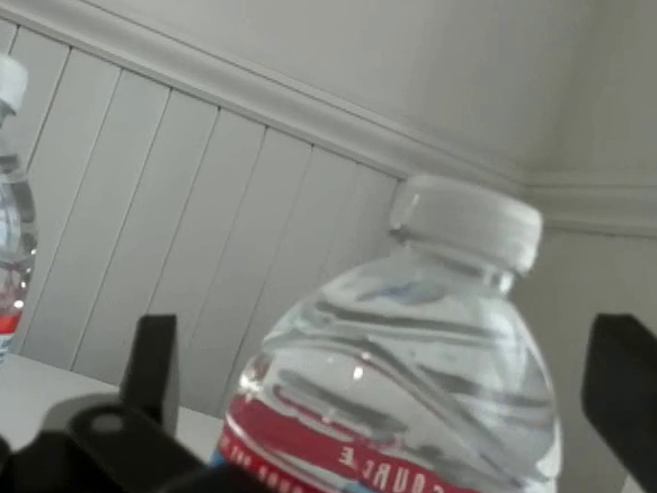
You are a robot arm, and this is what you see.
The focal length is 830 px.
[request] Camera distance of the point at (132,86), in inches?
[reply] The point at (132,86) sits about 48.3 inches away.
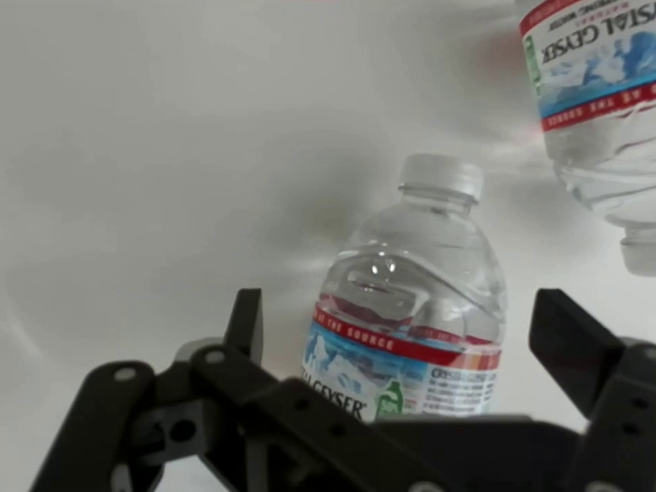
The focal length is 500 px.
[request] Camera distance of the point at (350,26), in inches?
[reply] The point at (350,26) sits about 8.1 inches away.
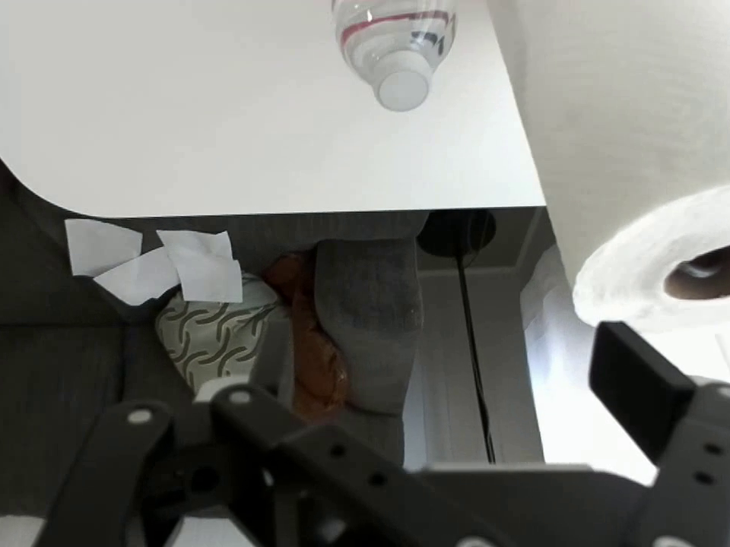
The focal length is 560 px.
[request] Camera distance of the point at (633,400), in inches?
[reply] The point at (633,400) sits about 5.5 inches away.
